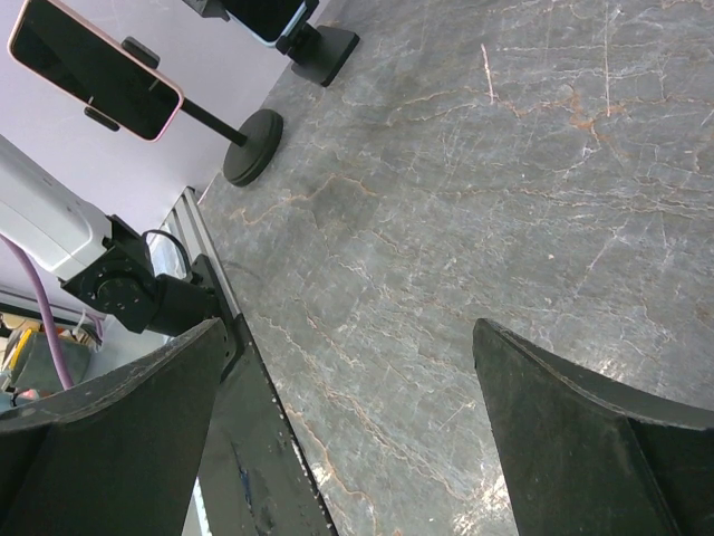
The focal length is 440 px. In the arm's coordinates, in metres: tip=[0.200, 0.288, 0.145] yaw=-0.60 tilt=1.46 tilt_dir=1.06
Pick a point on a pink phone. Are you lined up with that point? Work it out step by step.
Pink phone: at (95, 67)
Spot straight below the gripper: (514, 404)
Offset right in the picture ≈ -0.266 m
Offset up in the picture ≈ 0.338 m
Picture right, in the arm's axes = (cos(yaw), sin(yaw)) = (cos(-0.60), sin(-0.60)) = (0.825, -0.565)
Picture up, in the arm's axes = (-sin(yaw), cos(yaw)) = (0.565, 0.825)
Move = offset right × picture right + offset up × picture up = -0.266 × (0.825, -0.565) + 0.338 × (0.565, 0.825) = (-0.028, 0.429) m
New position = tip + move = (0.200, 0.288) + (-0.028, 0.429) = (0.172, 0.717) m
Length of the move = √((-0.028)² + 0.429²) = 0.430 m
Lined up (within 0.02 m)? 0.430 ≥ 0.02, so no
